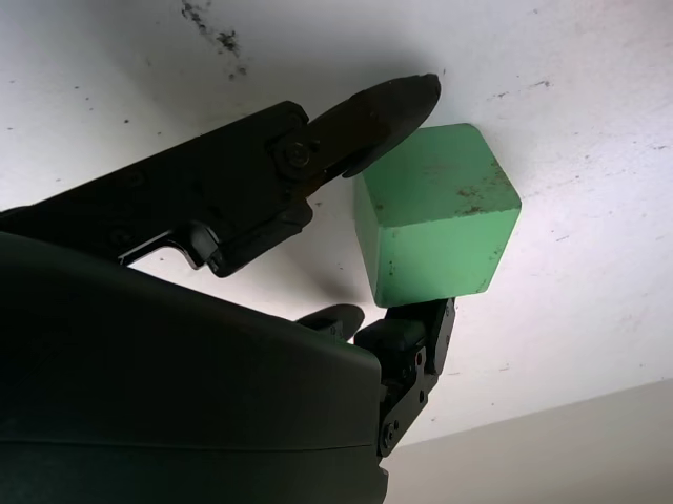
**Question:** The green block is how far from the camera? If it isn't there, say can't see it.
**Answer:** Around 0.134 m.

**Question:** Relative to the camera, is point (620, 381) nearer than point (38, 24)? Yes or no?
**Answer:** No.

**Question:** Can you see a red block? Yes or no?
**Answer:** No.

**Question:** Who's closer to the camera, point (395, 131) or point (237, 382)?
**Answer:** Point (237, 382).

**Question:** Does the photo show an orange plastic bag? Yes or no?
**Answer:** No.

